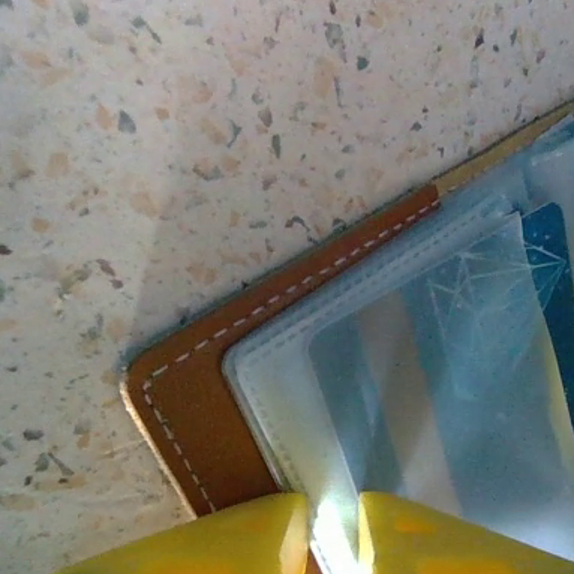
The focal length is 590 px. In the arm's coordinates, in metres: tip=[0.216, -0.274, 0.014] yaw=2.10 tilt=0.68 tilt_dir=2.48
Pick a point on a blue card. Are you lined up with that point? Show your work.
Blue card: pixel (553, 285)
Spot straight below the gripper: (325, 522)
Gap right in the image ≈ 0.048 m
Gap up in the image ≈ 0.033 m
Image right, in the arm's axes = (cos(yaw), sin(yaw)) = (cos(2.10), sin(2.10)) = (-0.505, 0.863)
Image up, in the arm's axes = (-sin(yaw), cos(yaw)) = (-0.863, -0.505)
Move = gap right · image right + gap up · image up = 0.048 · (-0.505, 0.863) + 0.033 · (-0.863, -0.505) = (-0.053, 0.025) m
New position = tip + move = (0.216, -0.274) + (-0.053, 0.025) = (0.163, -0.249) m
Distance to move = √((-0.053)² + 0.025²) = 0.059 m
Lined up (within 0.02 m)? 0.059 ≥ 0.02, so no
